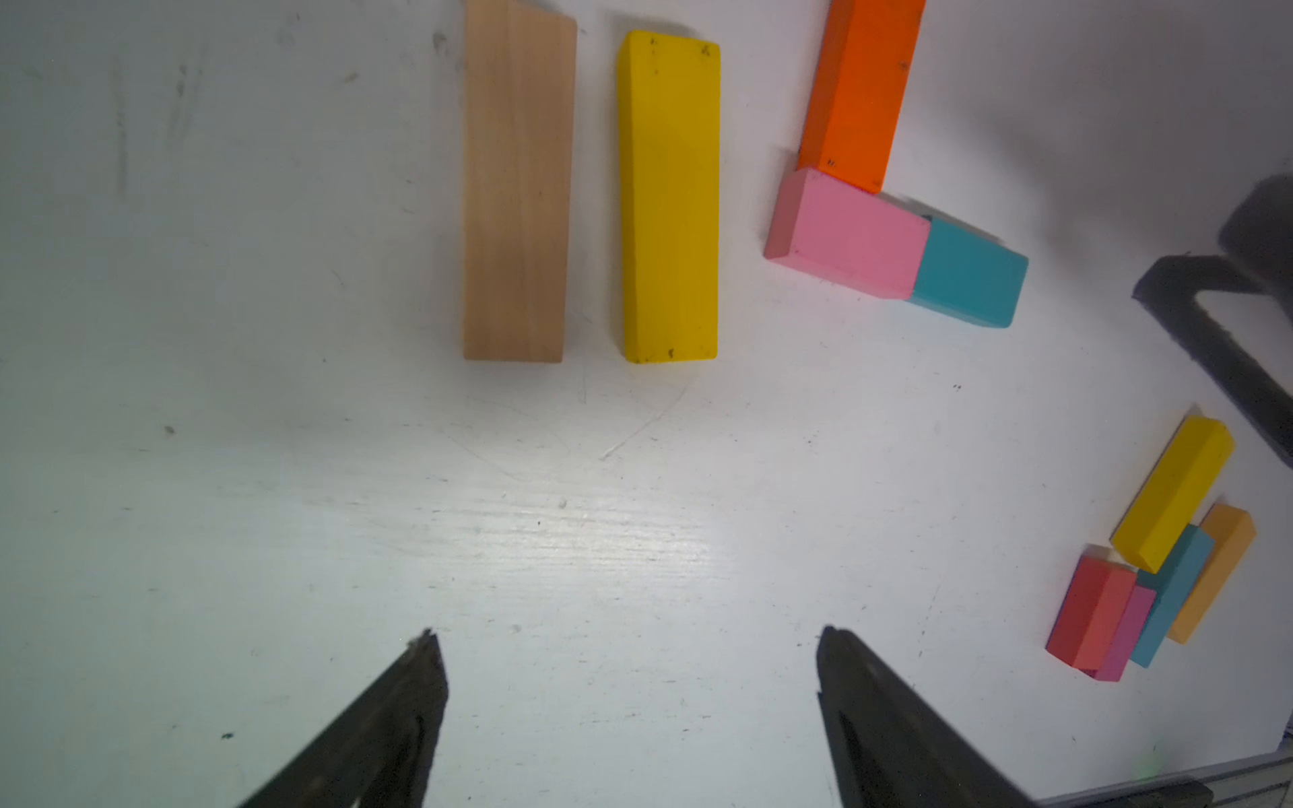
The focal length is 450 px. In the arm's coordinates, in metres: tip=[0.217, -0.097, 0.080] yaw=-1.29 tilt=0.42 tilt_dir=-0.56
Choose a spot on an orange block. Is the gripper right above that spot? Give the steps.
Orange block: pixel (873, 29)
Going straight down, the gripper lands at: (579, 513)
Offset right in the image ≈ 0.098 m
Offset up in the image ≈ 0.151 m
Image right, in the arm's axes = (cos(yaw), sin(yaw)) = (cos(-1.29), sin(-1.29)) = (0.277, -0.961)
Image up, in the arm's axes = (-sin(yaw), cos(yaw)) = (0.961, 0.277)
Move = offset right · image right + offset up · image up = 0.098 · (0.277, -0.961) + 0.151 · (0.961, 0.277) = (0.172, -0.052) m
New position = tip + move = (0.217, -0.097) + (0.172, -0.052) = (0.389, -0.149) m
Length of the move = √(0.172² + (-0.052)²) = 0.180 m
Lined up (within 0.02 m)? 0.180 ≥ 0.02, so no
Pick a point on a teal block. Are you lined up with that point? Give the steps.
Teal block: pixel (972, 273)
Going straight down, the gripper lands at: (579, 513)
Offset right in the image ≈ 0.153 m
Offset up in the image ≈ 0.079 m
Image right, in the arm's axes = (cos(yaw), sin(yaw)) = (cos(-1.29), sin(-1.29)) = (0.277, -0.961)
Image up, in the arm's axes = (-sin(yaw), cos(yaw)) = (0.961, 0.277)
Move = offset right · image right + offset up · image up = 0.153 · (0.277, -0.961) + 0.079 · (0.961, 0.277) = (0.118, -0.125) m
New position = tip + move = (0.217, -0.097) + (0.118, -0.125) = (0.335, -0.222) m
Length of the move = √(0.118² + (-0.125)²) = 0.172 m
Lined up (within 0.02 m)? 0.172 ≥ 0.02, so no
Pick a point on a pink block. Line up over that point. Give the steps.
Pink block: pixel (842, 237)
Going straight down, the gripper lands at: (579, 513)
Offset right in the image ≈ 0.090 m
Offset up in the image ≈ 0.089 m
Image right, in the arm's axes = (cos(yaw), sin(yaw)) = (cos(-1.29), sin(-1.29)) = (0.277, -0.961)
Image up, in the arm's axes = (-sin(yaw), cos(yaw)) = (0.961, 0.277)
Move = offset right · image right + offset up · image up = 0.090 · (0.277, -0.961) + 0.089 · (0.961, 0.277) = (0.110, -0.062) m
New position = tip + move = (0.217, -0.097) + (0.110, -0.062) = (0.327, -0.159) m
Length of the move = √(0.110² + (-0.062)²) = 0.126 m
Lined up to begin with (within 0.02 m)? 0.126 ≥ 0.02, so no
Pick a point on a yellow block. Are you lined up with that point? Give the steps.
Yellow block: pixel (671, 69)
Going straight down, the gripper lands at: (579, 513)
Offset right in the image ≈ 0.028 m
Offset up in the image ≈ 0.131 m
Image right, in the arm's axes = (cos(yaw), sin(yaw)) = (cos(-1.29), sin(-1.29)) = (0.277, -0.961)
Image up, in the arm's axes = (-sin(yaw), cos(yaw)) = (0.961, 0.277)
Move = offset right · image right + offset up · image up = 0.028 · (0.277, -0.961) + 0.131 · (0.961, 0.277) = (0.134, 0.009) m
New position = tip + move = (0.217, -0.097) + (0.134, 0.009) = (0.351, -0.088) m
Length of the move = √(0.134² + 0.009²) = 0.134 m
Lined up (within 0.02 m)? 0.134 ≥ 0.02, so no
